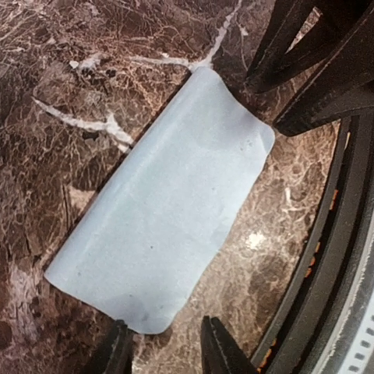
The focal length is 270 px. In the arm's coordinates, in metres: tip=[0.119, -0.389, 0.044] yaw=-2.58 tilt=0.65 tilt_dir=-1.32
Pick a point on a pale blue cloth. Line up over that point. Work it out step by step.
Pale blue cloth: pixel (168, 196)
Spot straight below the gripper: (152, 310)
Gap right in the image ≈ 0.008 m
Gap up in the image ≈ 0.058 m
Image right, in the arm's axes = (cos(yaw), sin(yaw)) = (cos(-2.58), sin(-2.58)) = (-0.846, -0.533)
Image up, in the arm's axes = (-sin(yaw), cos(yaw)) = (0.533, -0.846)
Move = gap right × image right + gap up × image up = 0.008 × (-0.846, -0.533) + 0.058 × (0.533, -0.846) = (0.024, -0.053) m
Goal = tip + move = (0.119, -0.389) + (0.024, -0.053) = (0.143, -0.442) m
Length of the move = √(0.024² + (-0.053)²) = 0.058 m
Already lined up (within 0.02 m)? 0.058 ≥ 0.02, so no
